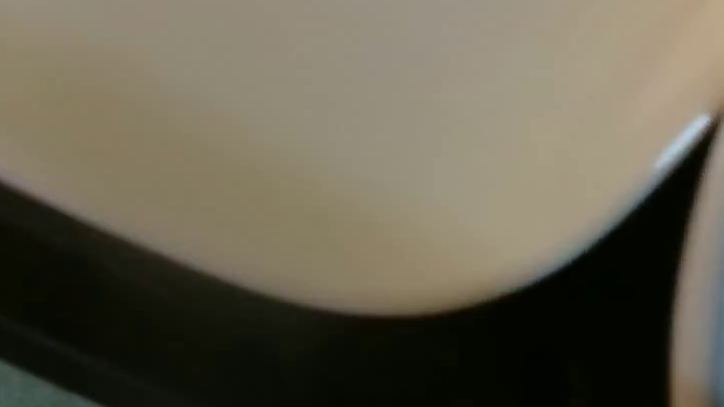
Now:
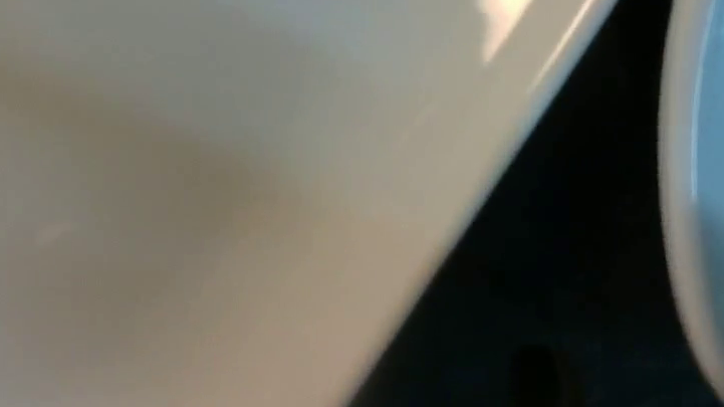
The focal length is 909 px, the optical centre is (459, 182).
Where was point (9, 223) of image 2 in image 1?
out of view
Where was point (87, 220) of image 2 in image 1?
out of view
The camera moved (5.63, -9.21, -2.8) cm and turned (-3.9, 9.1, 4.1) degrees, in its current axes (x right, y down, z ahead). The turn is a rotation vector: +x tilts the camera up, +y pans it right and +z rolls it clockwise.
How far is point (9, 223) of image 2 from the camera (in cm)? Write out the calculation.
In image 1: out of view, so can't triangulate
Depth ~ 11.7 cm
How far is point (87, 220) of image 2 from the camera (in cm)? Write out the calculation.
In image 1: out of view, so can't triangulate
Depth ~ 12.0 cm
